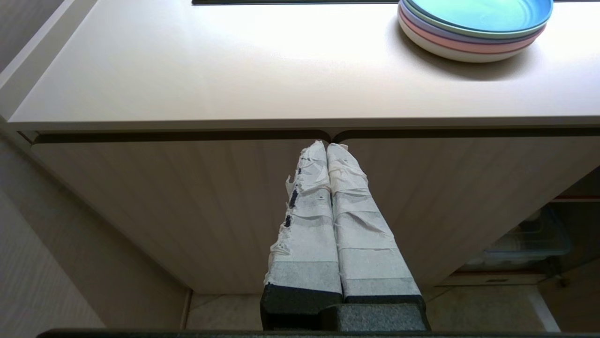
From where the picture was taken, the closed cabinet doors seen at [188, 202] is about 52.6 cm away.
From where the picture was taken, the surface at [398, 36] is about 47.1 cm away.
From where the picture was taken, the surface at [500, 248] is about 95.3 cm away.
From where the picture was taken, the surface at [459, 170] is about 46.4 cm away.
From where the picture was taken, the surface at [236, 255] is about 75.4 cm away.
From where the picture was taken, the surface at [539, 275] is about 106.5 cm away.
